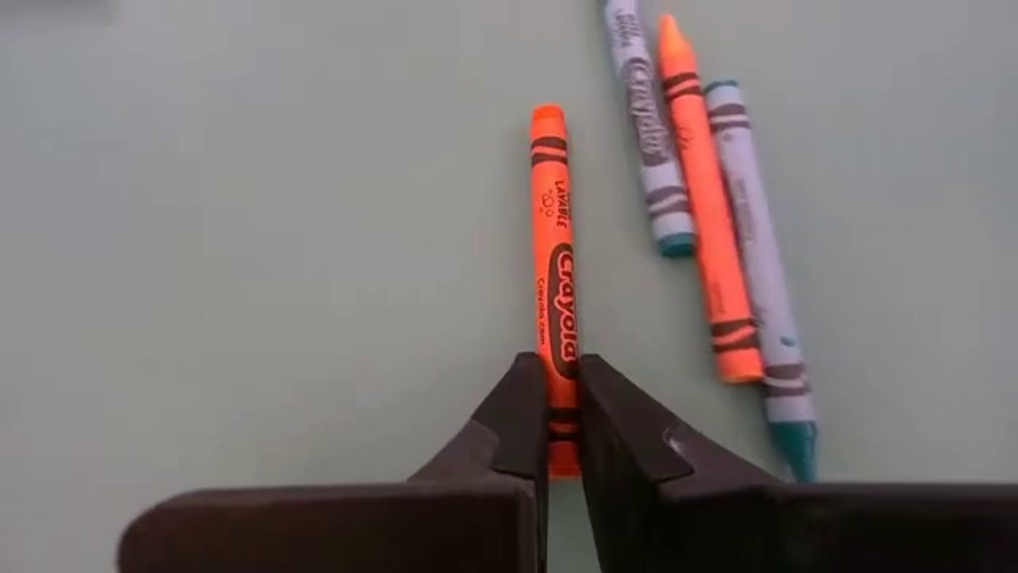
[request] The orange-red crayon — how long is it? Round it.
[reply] It's about 8 cm long.
